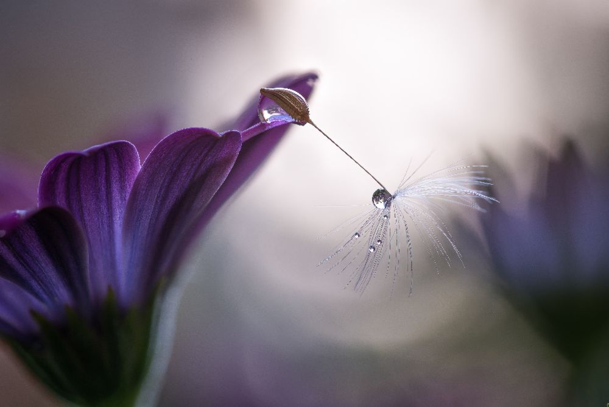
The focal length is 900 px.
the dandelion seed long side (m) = 0.023
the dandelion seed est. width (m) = 0.014
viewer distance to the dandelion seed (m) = 0.084
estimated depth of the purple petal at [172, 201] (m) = 0.077
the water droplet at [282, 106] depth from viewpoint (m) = 0.074
